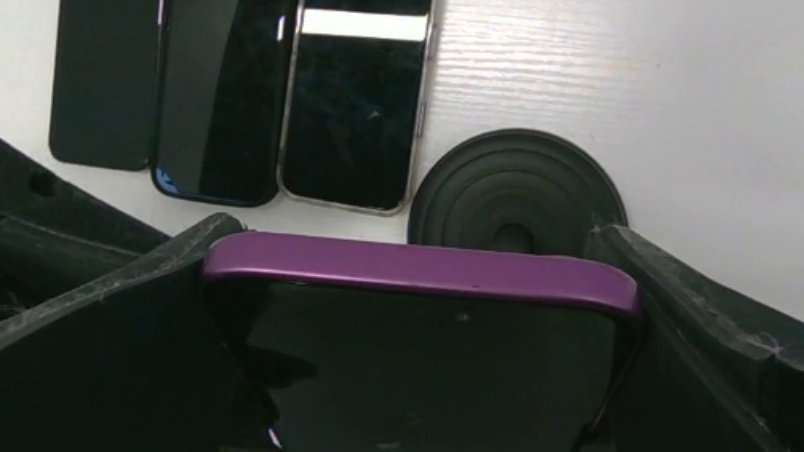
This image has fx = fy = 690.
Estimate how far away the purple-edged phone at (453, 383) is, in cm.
11.9
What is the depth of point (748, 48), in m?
0.338
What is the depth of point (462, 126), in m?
0.366
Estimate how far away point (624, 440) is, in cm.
12.1
